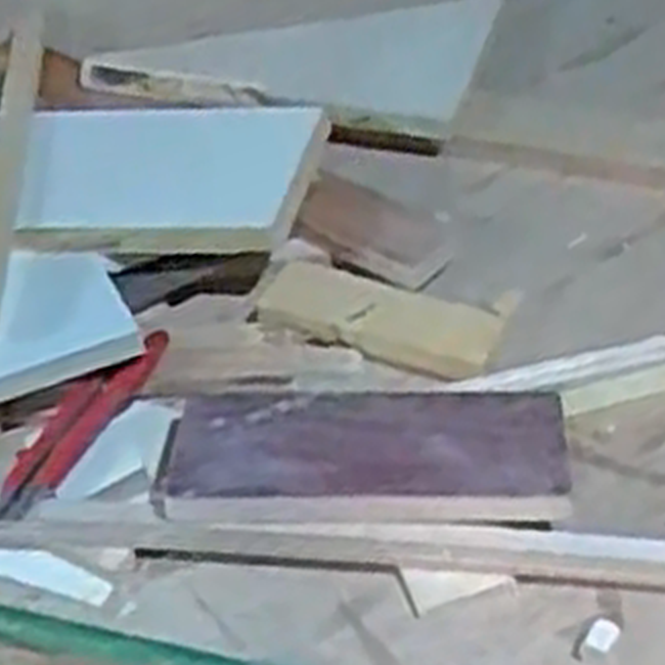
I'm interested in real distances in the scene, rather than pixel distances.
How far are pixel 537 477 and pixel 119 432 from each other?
24.8cm

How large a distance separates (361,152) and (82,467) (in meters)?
0.321

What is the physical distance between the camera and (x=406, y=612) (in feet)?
2.379

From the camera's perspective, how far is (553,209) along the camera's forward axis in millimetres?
955

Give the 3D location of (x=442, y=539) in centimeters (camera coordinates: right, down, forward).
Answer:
(5.8, 10.8, 72.8)

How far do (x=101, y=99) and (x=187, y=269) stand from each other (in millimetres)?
224

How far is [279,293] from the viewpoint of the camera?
887mm

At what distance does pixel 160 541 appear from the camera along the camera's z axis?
29.54 inches

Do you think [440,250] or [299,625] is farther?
[440,250]

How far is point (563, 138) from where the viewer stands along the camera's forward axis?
1.006 m

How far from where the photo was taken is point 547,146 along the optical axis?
1001mm

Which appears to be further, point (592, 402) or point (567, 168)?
point (567, 168)

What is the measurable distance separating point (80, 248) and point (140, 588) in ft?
0.793

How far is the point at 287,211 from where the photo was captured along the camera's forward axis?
90.3cm

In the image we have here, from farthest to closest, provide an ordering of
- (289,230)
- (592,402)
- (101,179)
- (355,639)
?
(101,179), (289,230), (592,402), (355,639)

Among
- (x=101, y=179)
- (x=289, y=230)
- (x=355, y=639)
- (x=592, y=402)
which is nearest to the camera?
(x=355, y=639)

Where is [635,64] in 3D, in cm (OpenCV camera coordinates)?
(23.9, -21.2, 109.9)

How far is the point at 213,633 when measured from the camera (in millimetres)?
720

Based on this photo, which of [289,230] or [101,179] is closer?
[289,230]

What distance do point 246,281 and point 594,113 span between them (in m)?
0.313

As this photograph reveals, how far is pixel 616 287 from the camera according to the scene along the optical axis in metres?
0.897

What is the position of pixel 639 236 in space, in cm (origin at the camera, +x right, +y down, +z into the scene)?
(20.6, -6.5, 93.2)

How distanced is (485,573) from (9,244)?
1.220ft
